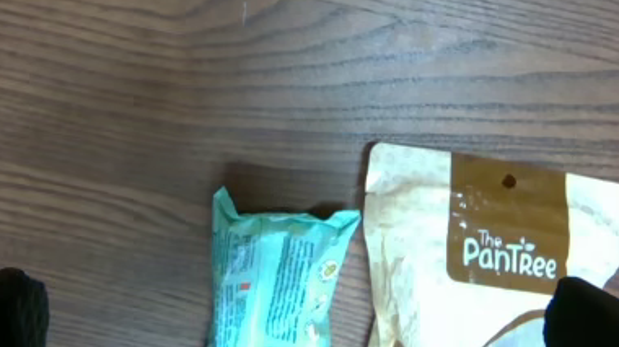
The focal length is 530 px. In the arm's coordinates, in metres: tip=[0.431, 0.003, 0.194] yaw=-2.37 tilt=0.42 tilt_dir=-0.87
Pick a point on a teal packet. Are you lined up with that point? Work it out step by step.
Teal packet: at (277, 253)
Where the gripper would land: (277, 160)
Offset right in the picture ≈ 0.000 m
Offset up in the picture ≈ -0.043 m
Picture right, in the arm's axes = (cos(yaw), sin(yaw)) = (cos(-2.37), sin(-2.37)) = (-0.717, -0.697)
Picture up, in the arm's axes = (-sin(yaw), cos(yaw)) = (0.697, -0.717)
Move = offset right × picture right + offset up × picture up = 0.000 × (-0.717, -0.697) + (-0.043) × (0.697, -0.717) = (-0.030, 0.031) m
Goal = tip + move = (0.431, 0.003) + (-0.030, 0.031) = (0.401, 0.034) m
Length of the move = √((-0.030)² + 0.031²) = 0.043 m
Lined up (within 0.02 m)? 0.043 ≥ 0.02, so no
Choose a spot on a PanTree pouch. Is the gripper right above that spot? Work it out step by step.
PanTree pouch: at (482, 227)
Where the gripper would land: (277, 160)
Offset right in the picture ≈ 0.107 m
Offset up in the picture ≈ -0.030 m
Picture right, in the arm's axes = (cos(yaw), sin(yaw)) = (cos(-2.37), sin(-2.37)) = (-0.717, -0.697)
Picture up, in the arm's axes = (-sin(yaw), cos(yaw)) = (0.697, -0.717)
Move = offset right × picture right + offset up × picture up = 0.107 × (-0.717, -0.697) + (-0.030) × (0.697, -0.717) = (-0.098, -0.053) m
Goal = tip + move = (0.431, 0.003) + (-0.098, -0.053) = (0.333, -0.050) m
Length of the move = √((-0.098)² + (-0.053)²) = 0.111 m
Lined up (within 0.02 m)? 0.111 ≥ 0.02, so no
